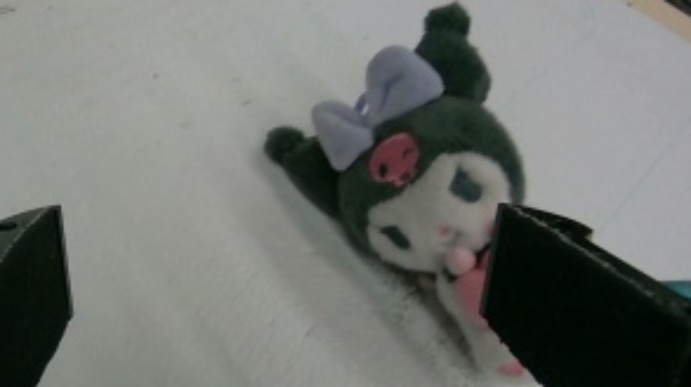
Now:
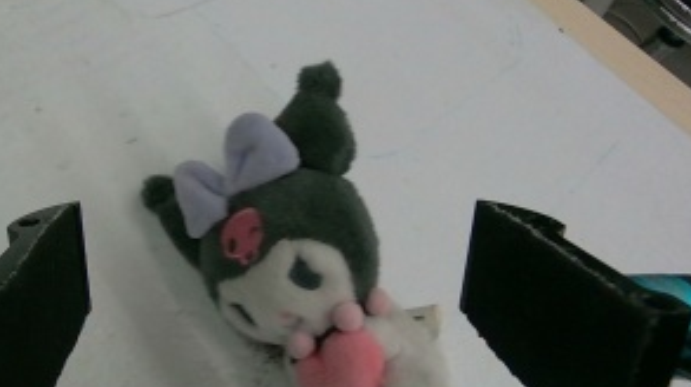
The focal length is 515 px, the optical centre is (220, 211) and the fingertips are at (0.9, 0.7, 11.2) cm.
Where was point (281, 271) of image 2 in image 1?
[443, 184]
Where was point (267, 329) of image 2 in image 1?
[424, 248]
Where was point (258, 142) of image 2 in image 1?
[403, 71]
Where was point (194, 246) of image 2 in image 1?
[329, 185]
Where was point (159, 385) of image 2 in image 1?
[306, 320]
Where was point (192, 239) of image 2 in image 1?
[333, 174]
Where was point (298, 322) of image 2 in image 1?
[457, 237]
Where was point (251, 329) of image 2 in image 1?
[401, 254]
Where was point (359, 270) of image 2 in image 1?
[514, 183]
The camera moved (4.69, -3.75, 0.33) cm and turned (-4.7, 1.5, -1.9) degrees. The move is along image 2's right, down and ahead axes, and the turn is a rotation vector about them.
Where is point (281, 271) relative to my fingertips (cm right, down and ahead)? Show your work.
In image 1: (443, 184)
Lens distortion: small
Corrected for the turn = (443, 184) rotated by (4.7, -1.5, 1.9) degrees = (430, 149)
Disparity in x = 430 - 281 = 149 px
Pixels from centre = 430 - 220 = 210 px
Depth = (focal length * move right - pixels from centre * move ahead) / disparity = (515 * 4.69 - 210 * 0.33) / 149 = (2415.35 - 69.3) / 149 = 2346.05 / 149 = 15.7 cm
Right of the camera = (x - centre x) * depth / focal length = (281 - 220) * 15.7 / 515 = 1.9 cm
Down from the camera = (y - centre y) * depth / focal length = (271 - 211) * 15.7 / 515 = 1.8 cm
Offset = (right, down, depth) - fingertips = (1.9, 1.8, 15.7) - (0.9, 0.7, 11.2) = (1.0, 1.1, 4.5) cm
Between the fingers? no
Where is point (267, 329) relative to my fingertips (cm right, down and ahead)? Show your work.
In image 1: (424, 248)
Lens distortion: small
Corrected for the turn = (424, 248) rotated by (4.7, -1.5, 1.9) degrees = (407, 212)
Disparity in x = 407 - 267 = 140 px
Pixels from centre = 407 - 220 = 187 px
Depth = (focal length * move right - pixels from centre * move ahead) / disparity = (515 * 4.69 - 187 * 0.33) / 140 = (2415.35 - 61.71) / 140 = 2353.64 / 140 = 16.8 cm
Right of the camera = (x - centre x) * depth / focal length = (267 - 220) * 16.8 / 515 = 1.5 cm
Down from the camera = (y - centre y) * depth / focal length = (329 - 211) * 16.8 / 515 = 3.8 cm
Offset = (right, down, depth) - fingertips = (1.5, 3.8, 16.8) - (0.9, 0.7, 11.2) = (0.6, 3.1, 5.6) cm
Between the fingers? no
